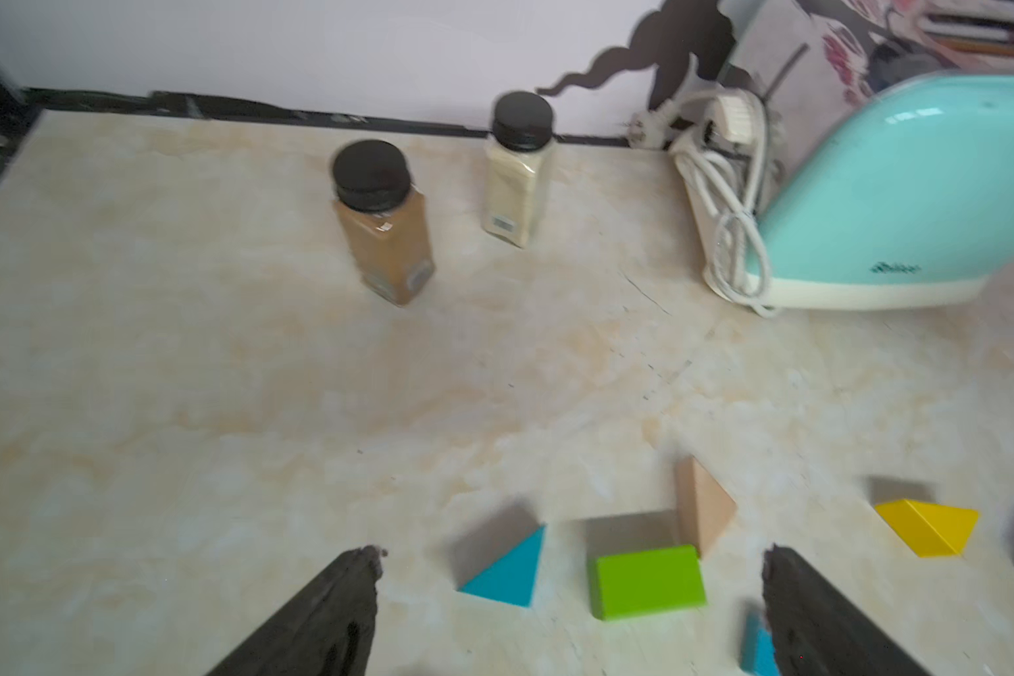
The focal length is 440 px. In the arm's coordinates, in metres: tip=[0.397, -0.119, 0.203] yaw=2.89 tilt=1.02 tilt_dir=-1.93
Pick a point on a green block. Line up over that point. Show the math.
Green block: at (651, 582)
Spot straight below the gripper: (511, 597)
Error right in the picture ≈ 0.076 m
Error up in the picture ≈ 0.006 m
Picture right, in the arm's axes = (cos(yaw), sin(yaw)) = (cos(2.89), sin(2.89)) = (-0.969, 0.249)
Picture up, in the arm's axes = (-sin(yaw), cos(yaw)) = (-0.249, -0.969)
Move = error right × picture right + error up × picture up = 0.076 × (-0.969, 0.249) + 0.006 × (-0.249, -0.969) = (-0.075, 0.013) m
New position = tip + move = (0.397, -0.119) + (-0.075, 0.013) = (0.322, -0.106) m
Length of the move = √((-0.075)² + 0.013²) = 0.076 m
Lined up before moving (within 0.02 m)? 0.076 ≥ 0.02, so no
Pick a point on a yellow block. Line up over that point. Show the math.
Yellow block: at (936, 527)
Spot straight below the gripper: (511, 597)
Error right in the picture ≈ 0.274 m
Error up in the picture ≈ 0.035 m
Picture right, in the arm's axes = (cos(yaw), sin(yaw)) = (cos(2.89), sin(2.89)) = (-0.969, 0.249)
Picture up, in the arm's axes = (-sin(yaw), cos(yaw)) = (-0.249, -0.969)
Move = error right × picture right + error up × picture up = 0.274 × (-0.969, 0.249) + 0.035 × (-0.249, -0.969) = (-0.274, 0.034) m
New position = tip + move = (0.397, -0.119) + (-0.274, 0.034) = (0.123, -0.085) m
Length of the move = √((-0.274)² + 0.034²) = 0.276 m
Lined up before moving (within 0.02 m)? 0.276 ≥ 0.02, so no
